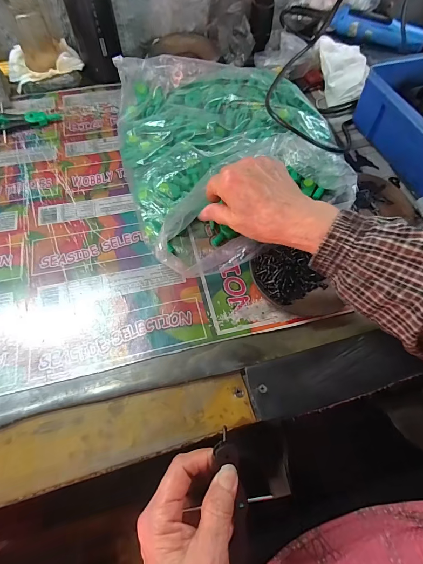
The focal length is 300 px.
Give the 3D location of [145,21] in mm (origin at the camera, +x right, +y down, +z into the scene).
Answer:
(-115, -451, 525)

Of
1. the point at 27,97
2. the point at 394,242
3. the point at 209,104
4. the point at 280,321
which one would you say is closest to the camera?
the point at 394,242

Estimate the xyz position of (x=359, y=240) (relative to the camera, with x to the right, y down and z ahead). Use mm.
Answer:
(118, -33, 242)

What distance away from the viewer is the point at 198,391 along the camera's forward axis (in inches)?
10.84

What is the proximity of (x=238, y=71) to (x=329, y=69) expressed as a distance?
0.184 metres

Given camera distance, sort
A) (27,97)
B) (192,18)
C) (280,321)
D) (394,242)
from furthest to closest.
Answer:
(192,18), (27,97), (280,321), (394,242)

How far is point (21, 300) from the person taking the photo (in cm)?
31.5

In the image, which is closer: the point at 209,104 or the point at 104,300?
the point at 104,300

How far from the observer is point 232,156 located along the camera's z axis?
0.368 m

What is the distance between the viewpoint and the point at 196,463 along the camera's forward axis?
0.764 feet

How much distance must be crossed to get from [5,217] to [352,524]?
52.7cm

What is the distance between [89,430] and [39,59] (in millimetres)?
550

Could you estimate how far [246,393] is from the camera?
0.911 ft

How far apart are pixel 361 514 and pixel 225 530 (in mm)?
231

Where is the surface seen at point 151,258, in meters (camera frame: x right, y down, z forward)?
(-0.068, -0.027, 0.344)

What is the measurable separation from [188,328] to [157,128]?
26.3 cm

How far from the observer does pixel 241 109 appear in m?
0.414

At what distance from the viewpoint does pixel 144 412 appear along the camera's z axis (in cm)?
26.7

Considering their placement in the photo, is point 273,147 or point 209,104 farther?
point 209,104

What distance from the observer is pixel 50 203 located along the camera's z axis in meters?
0.380

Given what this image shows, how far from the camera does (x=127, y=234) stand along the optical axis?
360 millimetres

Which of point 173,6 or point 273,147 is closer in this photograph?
point 273,147

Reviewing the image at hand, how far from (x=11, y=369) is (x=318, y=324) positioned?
0.300 m
